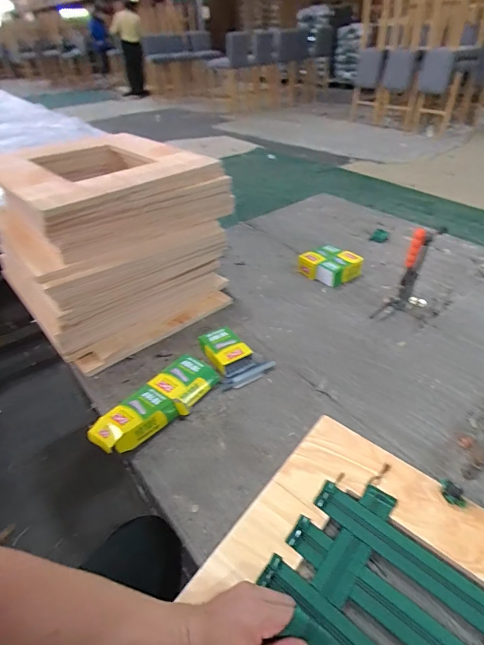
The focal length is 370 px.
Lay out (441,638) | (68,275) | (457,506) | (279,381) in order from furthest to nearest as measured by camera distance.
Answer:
(279,381), (68,275), (457,506), (441,638)

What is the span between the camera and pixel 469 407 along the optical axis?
702 mm

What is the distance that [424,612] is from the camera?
0.46 metres

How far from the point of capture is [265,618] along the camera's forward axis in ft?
1.26

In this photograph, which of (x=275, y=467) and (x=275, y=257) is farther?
(x=275, y=257)

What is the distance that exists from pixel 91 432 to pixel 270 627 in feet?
1.37

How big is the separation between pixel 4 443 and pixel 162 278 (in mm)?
950

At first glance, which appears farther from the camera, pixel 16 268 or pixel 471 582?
pixel 16 268

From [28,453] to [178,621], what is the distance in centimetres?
110.2

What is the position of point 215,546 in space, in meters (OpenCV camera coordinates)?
(-0.037, 0.316, 0.517)

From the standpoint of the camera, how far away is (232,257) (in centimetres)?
116.5

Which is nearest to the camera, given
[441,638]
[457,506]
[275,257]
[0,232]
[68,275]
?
[441,638]

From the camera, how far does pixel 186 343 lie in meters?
0.89

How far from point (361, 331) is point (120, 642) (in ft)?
2.37

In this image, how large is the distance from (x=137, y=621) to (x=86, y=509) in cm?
80.9

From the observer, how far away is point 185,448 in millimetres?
655

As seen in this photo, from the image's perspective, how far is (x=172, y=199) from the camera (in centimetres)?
77.9

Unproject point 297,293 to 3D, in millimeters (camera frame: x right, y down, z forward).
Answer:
(151, -78, 1023)

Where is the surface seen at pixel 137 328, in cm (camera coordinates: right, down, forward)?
(-24.2, 1.3, 86.7)

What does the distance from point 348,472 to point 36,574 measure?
1.440ft

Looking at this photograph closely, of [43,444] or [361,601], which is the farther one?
[43,444]

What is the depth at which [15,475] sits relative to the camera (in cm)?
118.4

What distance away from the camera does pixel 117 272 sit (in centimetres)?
74.0
